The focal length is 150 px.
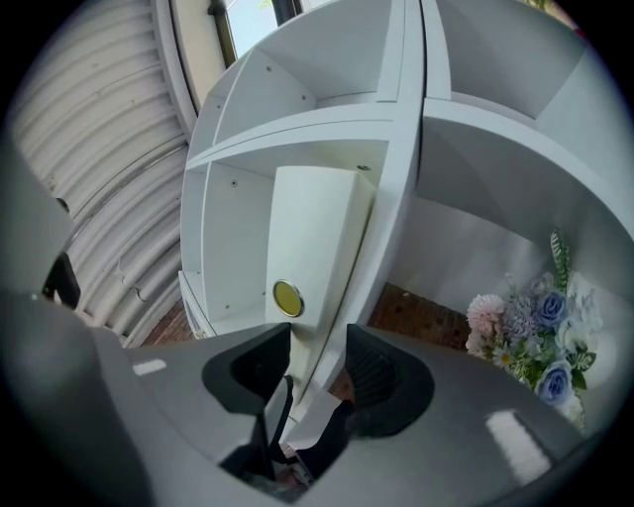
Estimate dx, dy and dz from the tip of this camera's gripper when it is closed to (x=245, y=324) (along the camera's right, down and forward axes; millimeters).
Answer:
(-193, 144, 249)

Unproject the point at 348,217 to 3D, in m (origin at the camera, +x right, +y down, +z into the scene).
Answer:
(0.014, -0.017, 0.074)

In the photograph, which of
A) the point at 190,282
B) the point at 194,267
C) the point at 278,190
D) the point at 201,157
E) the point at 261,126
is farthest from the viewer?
the point at 194,267

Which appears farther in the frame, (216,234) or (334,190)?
(216,234)

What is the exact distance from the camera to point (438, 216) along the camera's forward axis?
0.447 meters

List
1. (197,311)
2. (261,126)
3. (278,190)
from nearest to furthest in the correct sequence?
(278,190)
(261,126)
(197,311)

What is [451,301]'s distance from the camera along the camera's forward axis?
0.602 metres

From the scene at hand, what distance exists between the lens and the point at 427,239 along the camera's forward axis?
20.84 inches

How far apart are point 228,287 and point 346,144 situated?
0.393 meters

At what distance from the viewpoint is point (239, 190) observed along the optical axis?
286 millimetres

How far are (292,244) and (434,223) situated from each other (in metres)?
0.597

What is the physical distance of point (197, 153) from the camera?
365 millimetres

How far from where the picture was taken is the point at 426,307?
66.6 cm

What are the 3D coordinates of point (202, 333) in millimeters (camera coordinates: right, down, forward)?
(-314, 221, 312)

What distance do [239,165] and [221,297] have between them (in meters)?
0.310

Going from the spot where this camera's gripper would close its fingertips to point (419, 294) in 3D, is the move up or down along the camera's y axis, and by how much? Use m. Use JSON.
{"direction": "down", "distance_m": 0.184}

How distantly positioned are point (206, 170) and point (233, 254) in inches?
11.25

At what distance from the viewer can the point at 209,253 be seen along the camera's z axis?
0.913ft

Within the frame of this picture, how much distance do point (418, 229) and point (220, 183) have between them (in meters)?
0.657

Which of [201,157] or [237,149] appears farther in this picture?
[201,157]

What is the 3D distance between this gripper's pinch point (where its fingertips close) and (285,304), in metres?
0.024

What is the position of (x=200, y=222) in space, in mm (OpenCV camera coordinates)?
(-450, -110, 473)

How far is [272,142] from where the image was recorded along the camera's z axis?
12.2 centimetres

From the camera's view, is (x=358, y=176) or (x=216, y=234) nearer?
(x=358, y=176)

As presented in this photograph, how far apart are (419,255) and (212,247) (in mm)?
746

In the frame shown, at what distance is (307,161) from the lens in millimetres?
144

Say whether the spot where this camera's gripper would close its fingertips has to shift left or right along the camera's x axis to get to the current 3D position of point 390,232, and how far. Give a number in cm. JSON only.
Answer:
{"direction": "right", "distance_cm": 5.5}
